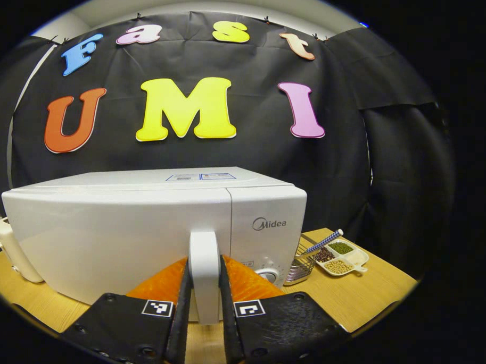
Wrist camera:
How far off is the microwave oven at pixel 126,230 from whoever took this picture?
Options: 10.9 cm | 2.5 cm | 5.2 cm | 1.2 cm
10.9 cm

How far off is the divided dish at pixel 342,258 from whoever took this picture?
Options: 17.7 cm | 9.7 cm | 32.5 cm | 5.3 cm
32.5 cm

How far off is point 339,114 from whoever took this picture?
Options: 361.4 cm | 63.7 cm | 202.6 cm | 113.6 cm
63.7 cm

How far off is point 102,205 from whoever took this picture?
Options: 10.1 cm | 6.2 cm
10.1 cm

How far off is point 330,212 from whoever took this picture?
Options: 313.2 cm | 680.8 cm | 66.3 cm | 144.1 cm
66.3 cm

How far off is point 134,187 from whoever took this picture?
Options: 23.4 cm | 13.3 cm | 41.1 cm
13.3 cm

